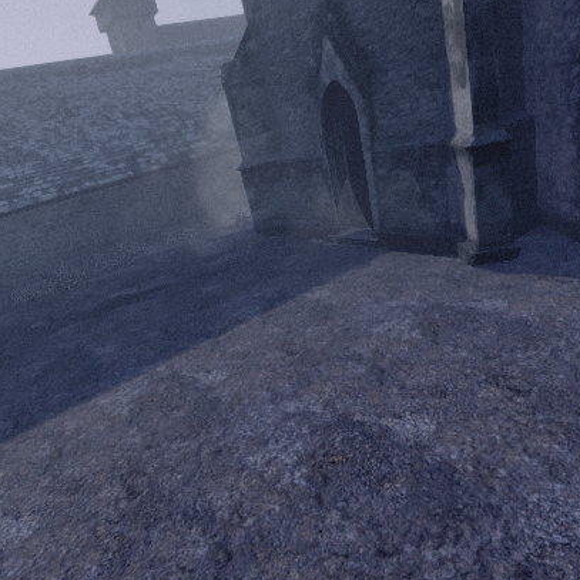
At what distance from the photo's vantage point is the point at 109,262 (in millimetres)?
16786

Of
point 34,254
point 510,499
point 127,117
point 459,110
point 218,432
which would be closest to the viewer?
point 510,499

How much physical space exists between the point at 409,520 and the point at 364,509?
425mm

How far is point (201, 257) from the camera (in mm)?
15165

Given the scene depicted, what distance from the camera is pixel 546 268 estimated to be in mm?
8713

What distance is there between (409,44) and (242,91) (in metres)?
5.74

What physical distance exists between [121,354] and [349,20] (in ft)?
29.7

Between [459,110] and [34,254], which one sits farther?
[34,254]

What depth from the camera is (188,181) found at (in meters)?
21.3

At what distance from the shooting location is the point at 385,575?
3811mm

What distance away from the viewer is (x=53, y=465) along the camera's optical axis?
599 centimetres

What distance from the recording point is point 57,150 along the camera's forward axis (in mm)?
19183

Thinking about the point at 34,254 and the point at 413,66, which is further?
the point at 34,254

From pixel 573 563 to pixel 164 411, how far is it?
507cm

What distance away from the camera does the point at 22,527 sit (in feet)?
16.4

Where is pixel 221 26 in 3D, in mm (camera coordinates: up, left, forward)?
(23539, 6252, 40276)

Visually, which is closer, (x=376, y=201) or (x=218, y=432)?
(x=218, y=432)

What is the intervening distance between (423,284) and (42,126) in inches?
745

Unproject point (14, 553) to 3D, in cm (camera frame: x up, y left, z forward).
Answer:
(-284, 297, 467)

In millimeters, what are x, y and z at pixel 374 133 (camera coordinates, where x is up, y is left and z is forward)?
(3819, -1993, 11338)

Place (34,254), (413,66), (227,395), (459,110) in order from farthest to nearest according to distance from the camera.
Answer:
(34,254), (413,66), (459,110), (227,395)

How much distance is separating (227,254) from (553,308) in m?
9.71

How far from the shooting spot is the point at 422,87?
9.93 meters
